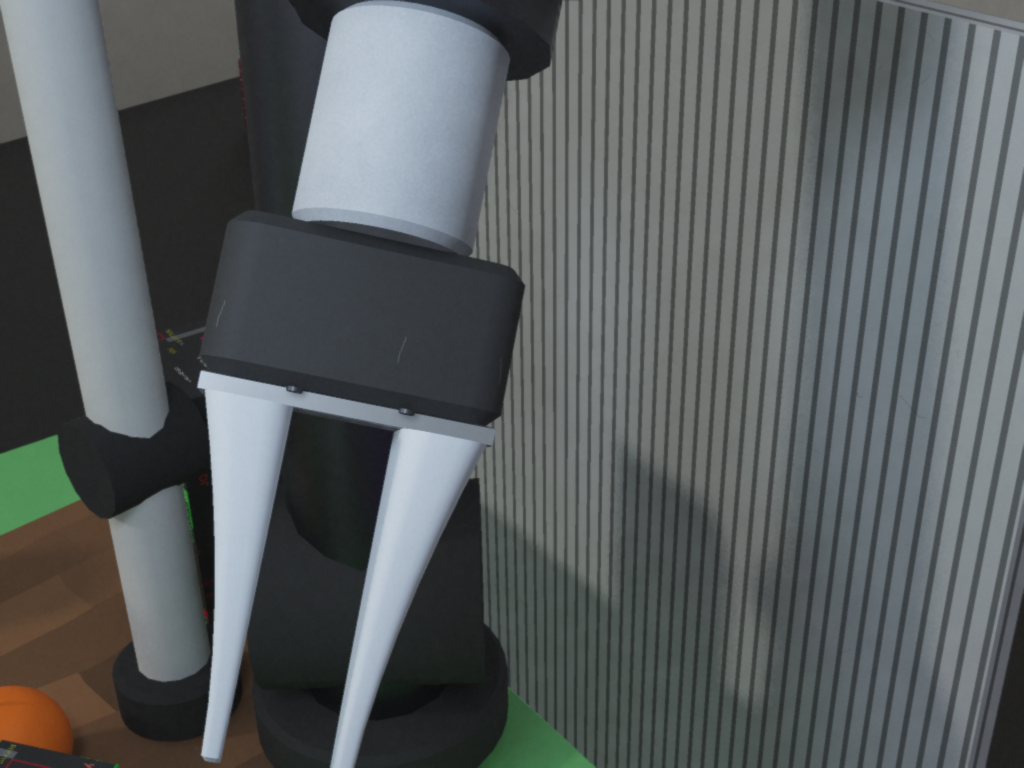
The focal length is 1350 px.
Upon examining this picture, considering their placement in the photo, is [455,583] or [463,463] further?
[455,583]

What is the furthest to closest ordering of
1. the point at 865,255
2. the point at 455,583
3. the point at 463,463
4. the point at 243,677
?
the point at 243,677
the point at 865,255
the point at 455,583
the point at 463,463

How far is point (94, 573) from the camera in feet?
2.924

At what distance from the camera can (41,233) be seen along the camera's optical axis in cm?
357.9

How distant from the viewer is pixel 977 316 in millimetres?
691

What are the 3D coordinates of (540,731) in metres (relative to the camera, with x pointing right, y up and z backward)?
(0.016, -0.195, -0.760)

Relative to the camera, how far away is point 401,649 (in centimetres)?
67.9

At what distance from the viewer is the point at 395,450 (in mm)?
412

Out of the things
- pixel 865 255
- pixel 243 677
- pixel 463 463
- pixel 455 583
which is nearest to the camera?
pixel 463 463

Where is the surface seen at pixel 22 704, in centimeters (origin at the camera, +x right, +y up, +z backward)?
(-25.4, -16.6, -70.3)

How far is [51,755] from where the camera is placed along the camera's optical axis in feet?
2.088

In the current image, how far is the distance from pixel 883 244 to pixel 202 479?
0.403 m

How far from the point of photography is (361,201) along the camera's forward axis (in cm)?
39.3

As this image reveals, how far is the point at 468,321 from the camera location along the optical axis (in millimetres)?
409

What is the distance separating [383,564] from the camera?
39.7 cm

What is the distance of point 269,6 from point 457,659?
12.95 inches

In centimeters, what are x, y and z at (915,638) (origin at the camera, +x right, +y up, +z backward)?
(23.9, -15.1, -80.2)

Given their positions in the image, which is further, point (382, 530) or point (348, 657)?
point (348, 657)

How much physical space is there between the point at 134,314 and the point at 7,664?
292 millimetres

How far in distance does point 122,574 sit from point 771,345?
0.399m

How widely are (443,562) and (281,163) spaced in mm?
213

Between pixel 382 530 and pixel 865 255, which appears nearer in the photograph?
pixel 382 530

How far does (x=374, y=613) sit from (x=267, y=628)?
29.4cm
